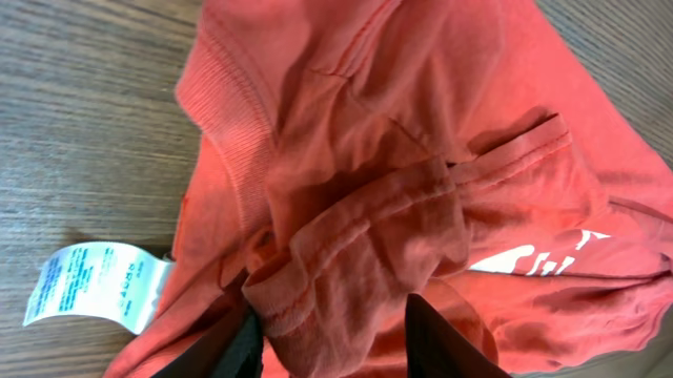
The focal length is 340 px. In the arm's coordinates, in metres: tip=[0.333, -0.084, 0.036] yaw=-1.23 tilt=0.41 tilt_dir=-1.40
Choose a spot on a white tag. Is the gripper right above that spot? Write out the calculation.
White tag: pixel (101, 281)
Going straight down, the gripper lands at: (323, 291)
Gap right in the image ≈ -0.066 m
Gap up in the image ≈ -0.009 m (as if seen from straight overhead; perspective puts the point's pixel above the landing spot)
Image right, in the arm's axes = (cos(yaw), sin(yaw)) = (cos(-1.23), sin(-1.23)) = (0.334, -0.942)
Image up, in the arm's axes = (-sin(yaw), cos(yaw)) = (0.942, 0.334)
Move = gap right · image right + gap up · image up = -0.066 · (0.334, -0.942) + (-0.009) · (0.942, 0.334) = (-0.031, 0.059) m
Goal = tip + move = (0.333, -0.084) + (-0.031, 0.059) = (0.302, -0.025) m
Length of the move = √((-0.031)² + 0.059²) = 0.067 m
Lined up (within 0.02 m)? 0.067 ≥ 0.02, so no
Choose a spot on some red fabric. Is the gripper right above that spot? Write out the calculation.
Red fabric: pixel (422, 147)
Going straight down, the gripper lands at: (323, 291)
Gap right in the image ≈ 0.056 m
Gap up in the image ≈ 0.025 m
Image right, in the arm's axes = (cos(yaw), sin(yaw)) = (cos(-1.23), sin(-1.23)) = (0.334, -0.942)
Image up, in the arm's axes = (-sin(yaw), cos(yaw)) = (0.942, 0.334)
Move = gap right · image right + gap up · image up = 0.056 · (0.334, -0.942) + 0.025 · (0.942, 0.334) = (0.042, -0.044) m
Goal = tip + move = (0.333, -0.084) + (0.042, -0.044) = (0.375, -0.128) m
Length of the move = √(0.042² + (-0.044)²) = 0.061 m
Lined up (within 0.02 m)? 0.061 ≥ 0.02, so no
